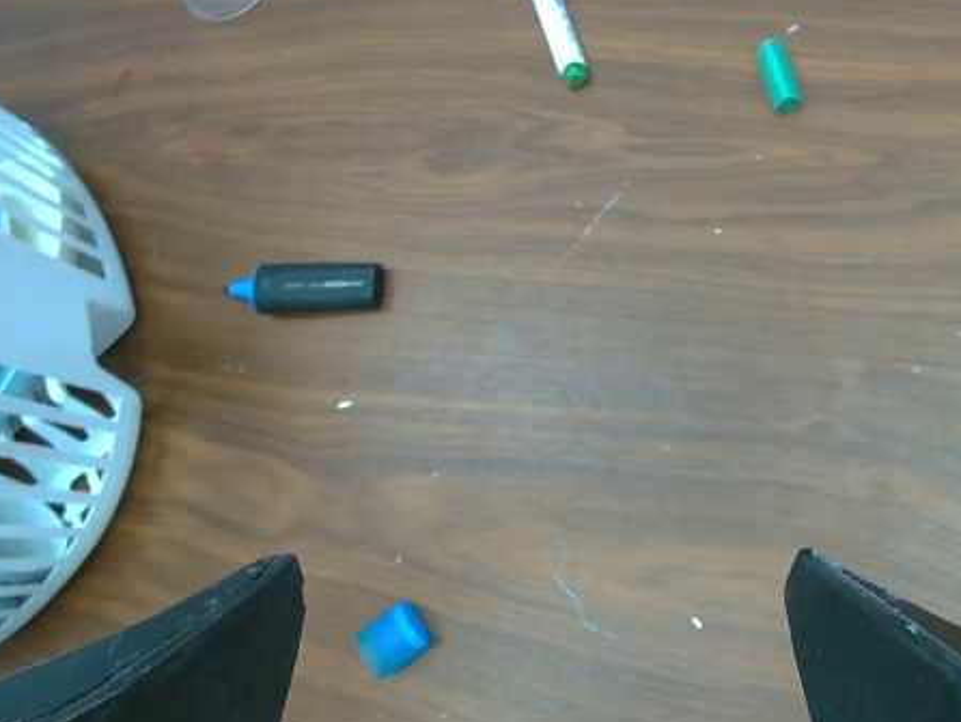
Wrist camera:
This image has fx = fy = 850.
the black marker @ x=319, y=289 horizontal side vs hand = left
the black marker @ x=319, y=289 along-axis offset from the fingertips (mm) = 274
